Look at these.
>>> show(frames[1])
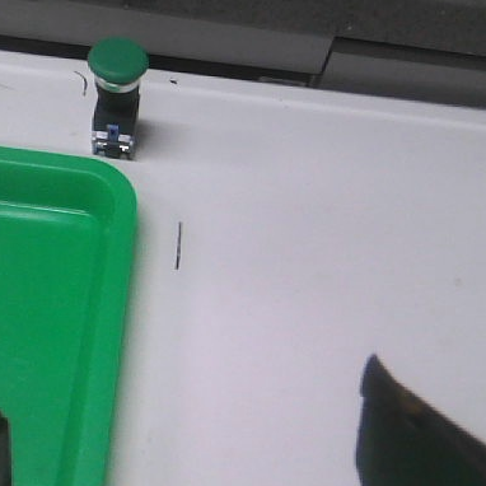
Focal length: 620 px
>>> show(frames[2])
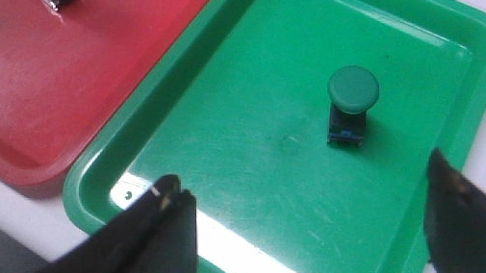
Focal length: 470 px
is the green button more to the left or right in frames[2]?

right

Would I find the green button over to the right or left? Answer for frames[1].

left

